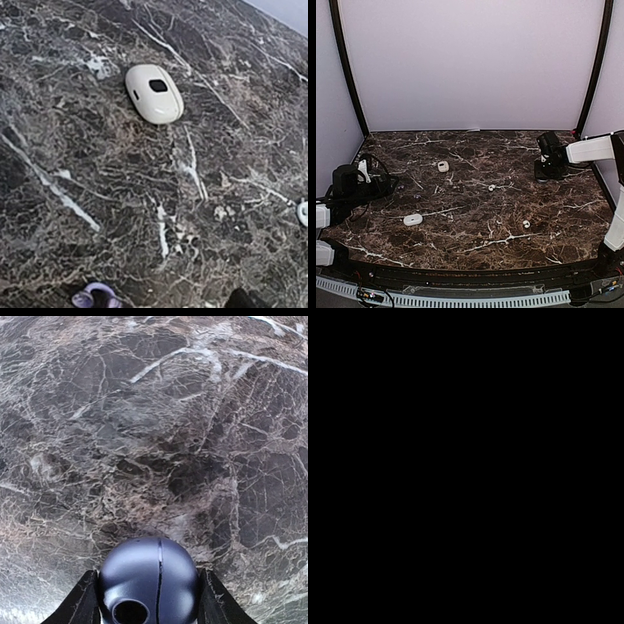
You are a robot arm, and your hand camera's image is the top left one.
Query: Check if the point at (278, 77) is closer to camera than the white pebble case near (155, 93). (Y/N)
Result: N
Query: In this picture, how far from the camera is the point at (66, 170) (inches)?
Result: 9.9in
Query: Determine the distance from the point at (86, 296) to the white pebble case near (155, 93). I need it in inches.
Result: 6.5in
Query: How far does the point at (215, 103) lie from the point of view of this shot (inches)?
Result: 16.1in
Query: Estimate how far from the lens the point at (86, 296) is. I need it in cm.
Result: 21.2cm
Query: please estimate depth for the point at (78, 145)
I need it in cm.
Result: 26.8cm
